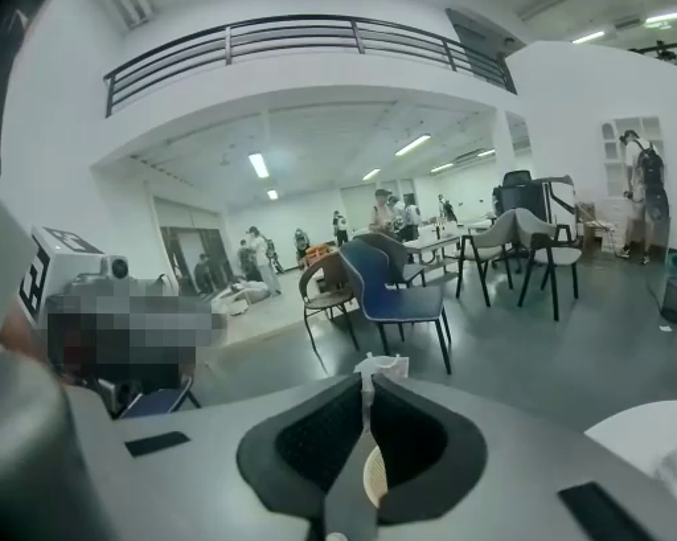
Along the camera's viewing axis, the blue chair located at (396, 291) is 1.31 meters out.
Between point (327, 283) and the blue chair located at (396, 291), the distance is 0.78 meters.
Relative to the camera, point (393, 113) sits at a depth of 2.74 meters.
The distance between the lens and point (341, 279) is 1.89 meters.
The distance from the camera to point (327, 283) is 1.92 meters.
